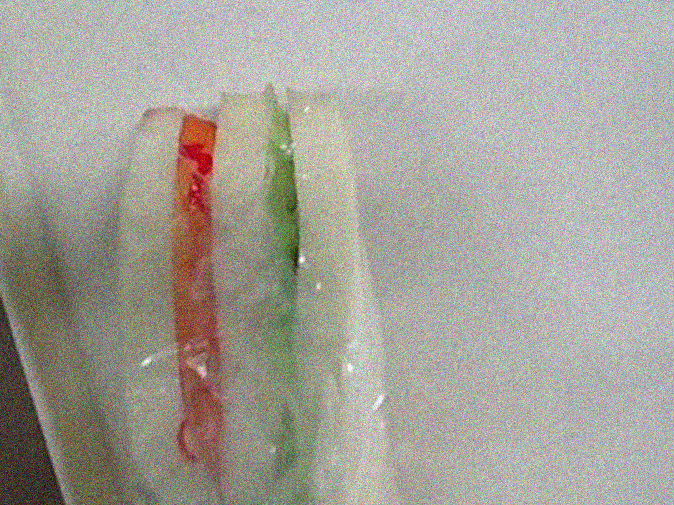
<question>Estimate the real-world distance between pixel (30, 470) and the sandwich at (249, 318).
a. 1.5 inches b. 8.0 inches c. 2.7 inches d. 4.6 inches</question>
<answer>d. 4.6 inches</answer>
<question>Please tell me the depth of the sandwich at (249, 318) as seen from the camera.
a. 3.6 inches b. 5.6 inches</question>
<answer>b. 5.6 inches</answer>
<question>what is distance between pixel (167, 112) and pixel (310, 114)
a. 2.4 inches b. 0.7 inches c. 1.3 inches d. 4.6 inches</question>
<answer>c. 1.3 inches</answer>
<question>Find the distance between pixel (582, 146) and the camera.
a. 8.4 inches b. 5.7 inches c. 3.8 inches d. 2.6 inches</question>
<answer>a. 8.4 inches</answer>
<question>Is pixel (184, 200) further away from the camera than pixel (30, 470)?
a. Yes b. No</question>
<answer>b. No</answer>
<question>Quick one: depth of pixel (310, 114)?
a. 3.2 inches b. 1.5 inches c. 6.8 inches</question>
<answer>c. 6.8 inches</answer>
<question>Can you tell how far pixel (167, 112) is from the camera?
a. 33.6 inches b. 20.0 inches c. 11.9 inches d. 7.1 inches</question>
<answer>d. 7.1 inches</answer>
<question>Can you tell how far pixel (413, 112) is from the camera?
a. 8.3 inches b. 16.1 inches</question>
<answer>a. 8.3 inches</answer>
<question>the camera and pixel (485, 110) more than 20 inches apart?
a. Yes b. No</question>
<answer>b. No</answer>
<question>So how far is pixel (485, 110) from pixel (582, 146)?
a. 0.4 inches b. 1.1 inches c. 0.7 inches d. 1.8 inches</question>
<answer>b. 1.1 inches</answer>
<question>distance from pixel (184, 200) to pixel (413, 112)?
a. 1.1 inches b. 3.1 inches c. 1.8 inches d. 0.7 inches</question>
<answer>b. 3.1 inches</answer>
